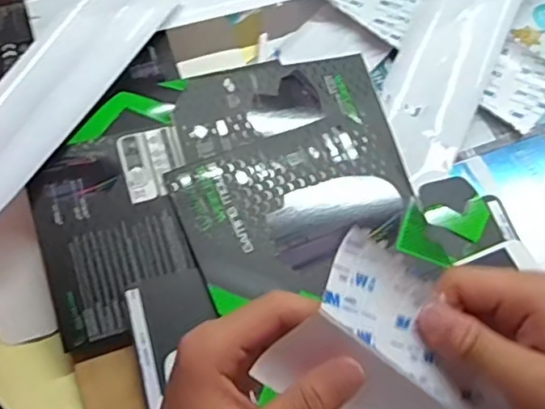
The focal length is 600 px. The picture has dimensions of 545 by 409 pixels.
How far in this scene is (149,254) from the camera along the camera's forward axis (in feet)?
1.517

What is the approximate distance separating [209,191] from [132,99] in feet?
0.355

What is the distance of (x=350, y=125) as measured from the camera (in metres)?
0.512

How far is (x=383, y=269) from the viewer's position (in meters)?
0.293

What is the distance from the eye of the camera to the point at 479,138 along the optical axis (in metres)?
0.550

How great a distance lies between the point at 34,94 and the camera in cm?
49.7

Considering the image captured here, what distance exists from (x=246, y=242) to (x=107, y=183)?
0.118 meters

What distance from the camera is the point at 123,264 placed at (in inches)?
18.01

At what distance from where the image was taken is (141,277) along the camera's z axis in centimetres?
45.5

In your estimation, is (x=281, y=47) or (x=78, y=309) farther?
(x=281, y=47)

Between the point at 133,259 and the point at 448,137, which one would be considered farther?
the point at 448,137

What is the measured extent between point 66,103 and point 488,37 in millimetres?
393

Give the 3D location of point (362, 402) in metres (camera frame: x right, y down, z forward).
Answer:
(0.044, 0.097, 0.292)

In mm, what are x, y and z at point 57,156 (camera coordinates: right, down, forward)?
(-168, -38, 471)

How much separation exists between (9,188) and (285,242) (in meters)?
0.210

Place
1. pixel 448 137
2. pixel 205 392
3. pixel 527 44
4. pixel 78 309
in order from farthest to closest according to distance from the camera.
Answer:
pixel 527 44
pixel 448 137
pixel 78 309
pixel 205 392

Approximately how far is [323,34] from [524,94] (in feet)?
0.672

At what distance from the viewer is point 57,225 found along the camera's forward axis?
0.457 metres

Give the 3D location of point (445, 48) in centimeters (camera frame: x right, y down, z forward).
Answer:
(16.5, -14.9, 57.0)

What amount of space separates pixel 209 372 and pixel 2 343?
25.9 cm

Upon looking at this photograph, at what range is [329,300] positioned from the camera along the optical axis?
0.271 m

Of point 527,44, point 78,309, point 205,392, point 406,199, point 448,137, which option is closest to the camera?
point 205,392
